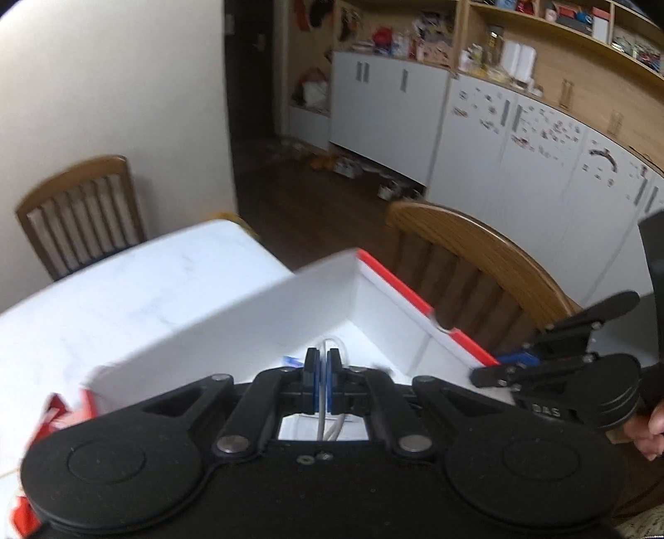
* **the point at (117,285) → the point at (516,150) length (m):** 1.719
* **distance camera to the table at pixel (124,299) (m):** 0.371
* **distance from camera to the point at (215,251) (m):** 0.456
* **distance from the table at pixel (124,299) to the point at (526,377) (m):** 0.469
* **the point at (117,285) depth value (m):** 0.389
